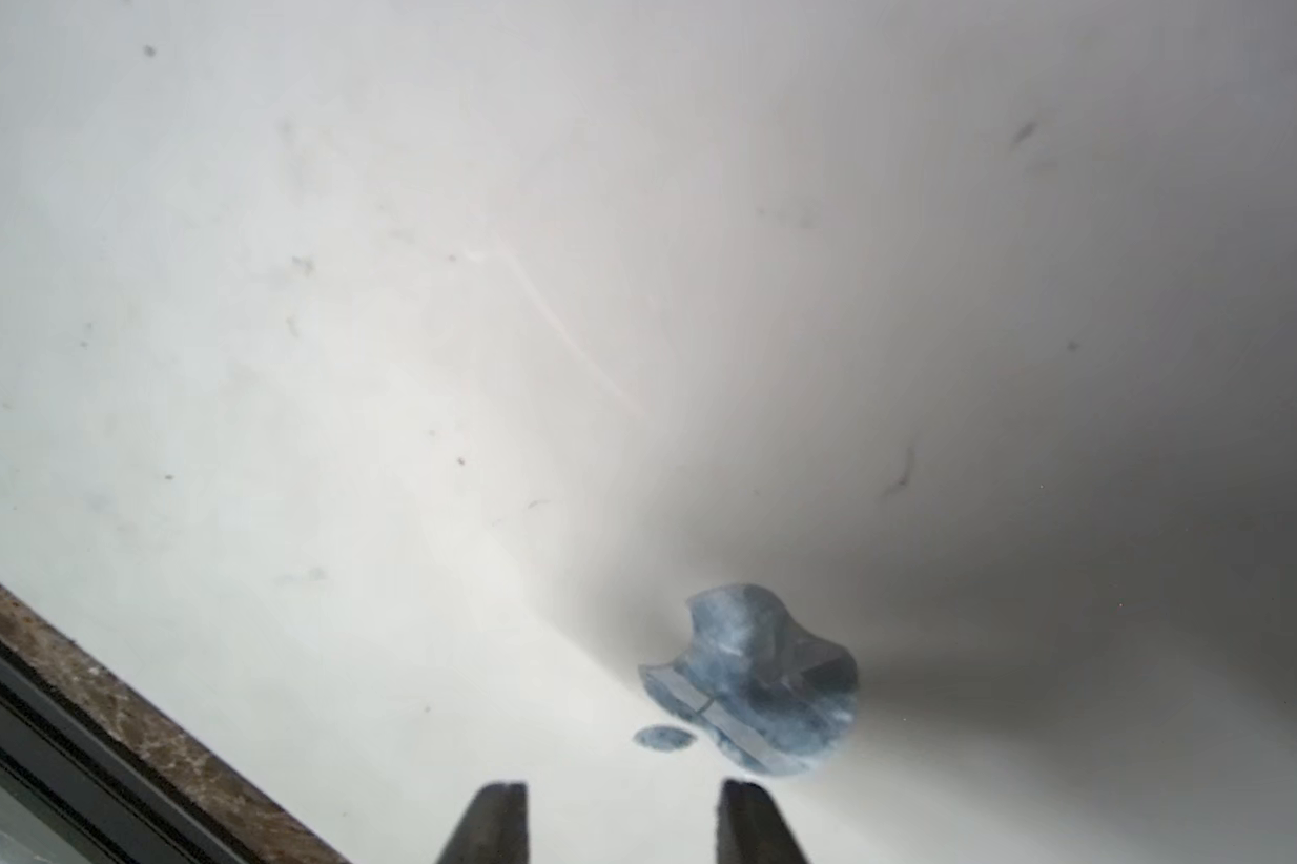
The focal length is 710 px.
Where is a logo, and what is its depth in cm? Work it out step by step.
Position in the image: (760, 674)
Opposite edges: (673, 659), (856, 704)
Span in the image = sqrt((856 - 673)^2 + (704 - 659)^2) = 188 px
True span ≈ 2.8 cm
Distance from the camera = focal length * true span / span in the image = 710 * 2.8 / 188 = 10.6 cm
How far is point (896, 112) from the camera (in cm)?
7.4
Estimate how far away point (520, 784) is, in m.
0.099
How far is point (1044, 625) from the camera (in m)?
0.095
